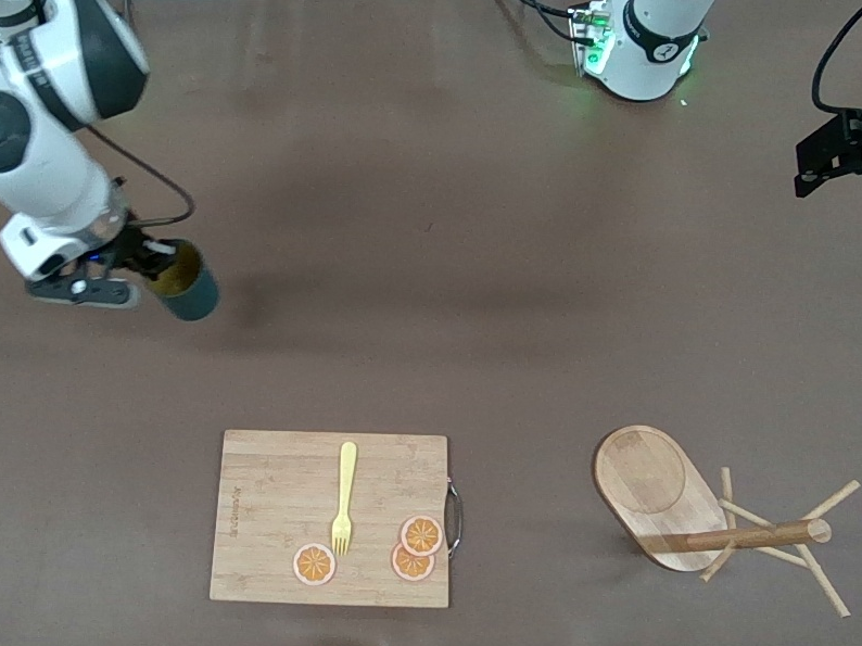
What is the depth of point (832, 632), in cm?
96.5
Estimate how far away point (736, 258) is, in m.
1.17
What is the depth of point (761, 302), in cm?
114.1
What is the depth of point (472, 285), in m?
1.16
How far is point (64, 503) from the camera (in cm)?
104.7
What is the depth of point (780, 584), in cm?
99.5
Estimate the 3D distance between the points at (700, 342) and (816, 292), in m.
0.22
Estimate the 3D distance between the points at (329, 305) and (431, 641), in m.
0.51
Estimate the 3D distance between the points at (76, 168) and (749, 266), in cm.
103.7
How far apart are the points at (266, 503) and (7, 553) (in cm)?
37.7
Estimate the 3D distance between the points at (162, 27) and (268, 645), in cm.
109.2
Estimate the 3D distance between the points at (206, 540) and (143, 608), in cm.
12.2
